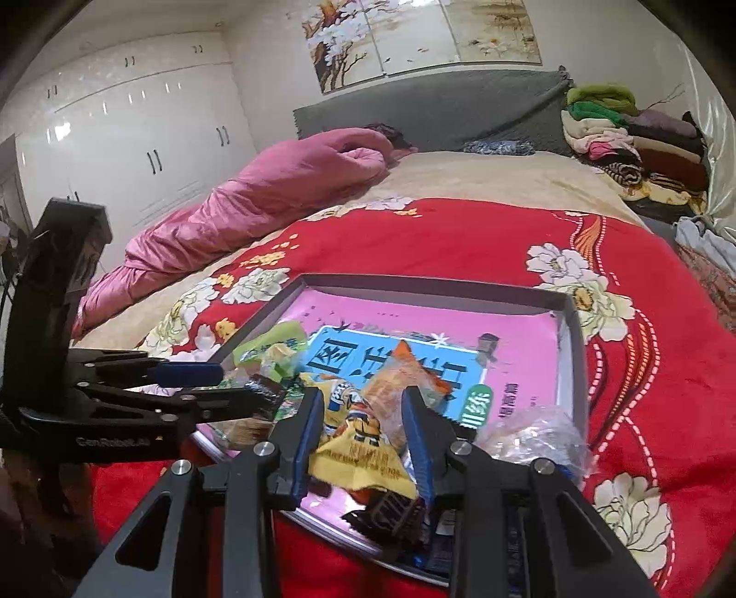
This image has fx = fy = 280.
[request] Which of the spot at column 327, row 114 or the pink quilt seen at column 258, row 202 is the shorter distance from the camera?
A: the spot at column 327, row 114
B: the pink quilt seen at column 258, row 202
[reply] B
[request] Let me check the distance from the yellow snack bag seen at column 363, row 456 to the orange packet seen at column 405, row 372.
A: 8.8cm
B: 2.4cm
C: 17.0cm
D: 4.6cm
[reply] A
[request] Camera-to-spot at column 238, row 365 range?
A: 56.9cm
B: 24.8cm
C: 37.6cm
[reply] B
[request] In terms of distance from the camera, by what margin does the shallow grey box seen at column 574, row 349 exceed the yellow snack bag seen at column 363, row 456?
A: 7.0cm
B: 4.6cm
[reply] A
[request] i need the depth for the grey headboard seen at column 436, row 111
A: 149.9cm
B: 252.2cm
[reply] A
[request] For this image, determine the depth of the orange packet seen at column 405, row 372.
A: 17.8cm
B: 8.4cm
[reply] A
